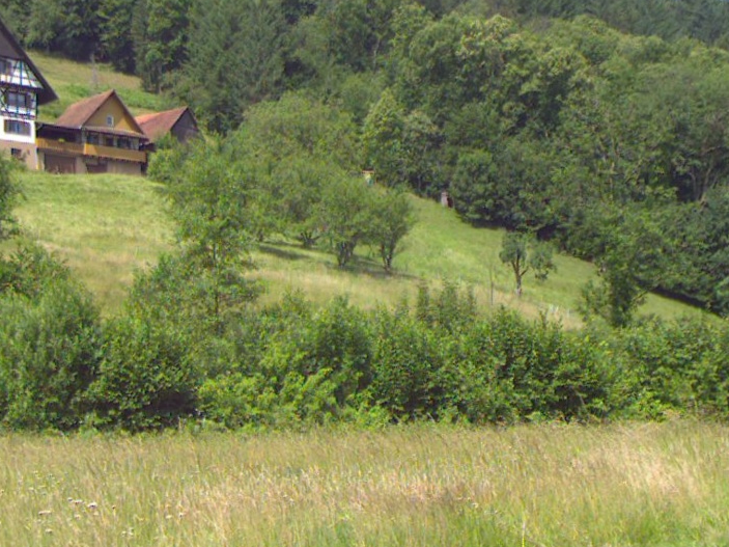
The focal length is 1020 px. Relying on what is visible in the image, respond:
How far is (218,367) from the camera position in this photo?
28478mm

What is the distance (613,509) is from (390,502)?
2.18m

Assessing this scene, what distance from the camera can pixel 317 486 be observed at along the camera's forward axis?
8684mm

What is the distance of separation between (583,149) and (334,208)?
31809 millimetres

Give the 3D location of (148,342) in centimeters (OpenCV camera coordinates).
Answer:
(-591, 177, 2729)

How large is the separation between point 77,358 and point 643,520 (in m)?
20.8

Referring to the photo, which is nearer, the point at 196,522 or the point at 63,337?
the point at 196,522

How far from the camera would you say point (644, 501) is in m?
9.58

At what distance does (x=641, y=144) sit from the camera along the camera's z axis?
5212 centimetres

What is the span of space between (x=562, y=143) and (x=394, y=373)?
86.9 ft

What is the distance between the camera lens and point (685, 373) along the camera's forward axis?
112 feet

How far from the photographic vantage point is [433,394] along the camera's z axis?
31.7 metres

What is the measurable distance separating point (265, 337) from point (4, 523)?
928 inches

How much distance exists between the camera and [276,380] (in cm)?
2915

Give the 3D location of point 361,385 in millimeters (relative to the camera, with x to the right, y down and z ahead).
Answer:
(-160, 3274, 31248)

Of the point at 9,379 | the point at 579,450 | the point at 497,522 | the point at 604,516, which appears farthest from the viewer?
the point at 9,379

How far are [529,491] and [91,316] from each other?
67.9 feet

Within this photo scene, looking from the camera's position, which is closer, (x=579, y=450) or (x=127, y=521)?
(x=127, y=521)

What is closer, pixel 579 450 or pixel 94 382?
pixel 579 450

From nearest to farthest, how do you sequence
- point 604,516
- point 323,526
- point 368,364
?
1. point 323,526
2. point 604,516
3. point 368,364

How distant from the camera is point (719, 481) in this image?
34.7 ft

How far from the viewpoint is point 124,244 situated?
70213 millimetres

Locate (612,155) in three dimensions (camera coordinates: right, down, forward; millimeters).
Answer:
(11650, -5370, 51964)
